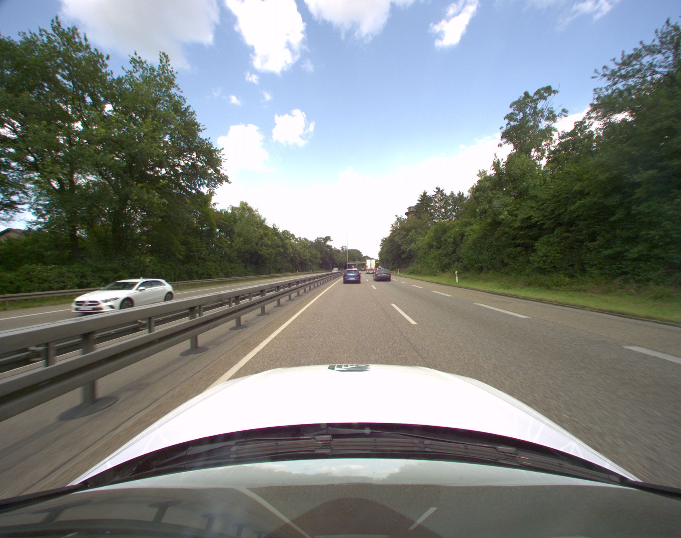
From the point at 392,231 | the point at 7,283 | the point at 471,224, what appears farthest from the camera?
the point at 392,231

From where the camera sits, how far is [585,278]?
12.4 m

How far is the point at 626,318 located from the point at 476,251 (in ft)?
55.4

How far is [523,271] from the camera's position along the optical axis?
56.5ft

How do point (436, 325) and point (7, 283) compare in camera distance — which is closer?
point (436, 325)

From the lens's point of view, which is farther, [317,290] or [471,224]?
[471,224]

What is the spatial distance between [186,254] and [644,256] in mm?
36149

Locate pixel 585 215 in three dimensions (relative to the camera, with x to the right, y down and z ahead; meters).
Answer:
(11.16, -2.38, 11.83)

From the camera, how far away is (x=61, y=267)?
57.3ft

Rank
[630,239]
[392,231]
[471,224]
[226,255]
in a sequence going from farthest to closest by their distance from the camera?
[392,231], [226,255], [471,224], [630,239]

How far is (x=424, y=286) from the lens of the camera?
68.7 feet

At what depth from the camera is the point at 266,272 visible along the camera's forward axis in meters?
55.6

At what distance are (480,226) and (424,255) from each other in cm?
2233

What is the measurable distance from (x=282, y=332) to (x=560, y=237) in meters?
16.0

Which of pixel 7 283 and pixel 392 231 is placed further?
pixel 392 231

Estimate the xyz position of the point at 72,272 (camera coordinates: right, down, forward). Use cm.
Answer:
(-1928, 32, 1801)

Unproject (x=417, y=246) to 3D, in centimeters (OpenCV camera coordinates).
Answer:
(1363, -384, 4816)

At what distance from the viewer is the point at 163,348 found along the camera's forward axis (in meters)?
3.74

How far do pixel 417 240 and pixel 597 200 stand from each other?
42051 mm

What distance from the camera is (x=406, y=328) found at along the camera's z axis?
6538 millimetres

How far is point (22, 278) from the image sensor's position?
1510cm

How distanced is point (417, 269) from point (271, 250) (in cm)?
2970

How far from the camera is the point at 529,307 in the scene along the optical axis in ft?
31.8
